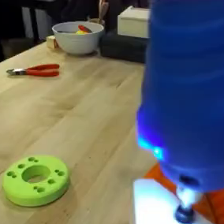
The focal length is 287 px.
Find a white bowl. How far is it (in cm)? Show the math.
Pixel: (76, 36)
Edges: (55, 38), (99, 38)
Size in the image = 99 − 55 = 44 px
Actual size ≈ 12.7 cm
Depth = focal length × actual size ÷ size in the image = 287 × 12.7 ÷ 44 = 82.8 cm
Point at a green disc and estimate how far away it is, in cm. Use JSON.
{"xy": [35, 180], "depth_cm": 40.9}
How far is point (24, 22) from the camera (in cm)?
267.6
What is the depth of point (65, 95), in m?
0.641
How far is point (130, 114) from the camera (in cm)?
57.5
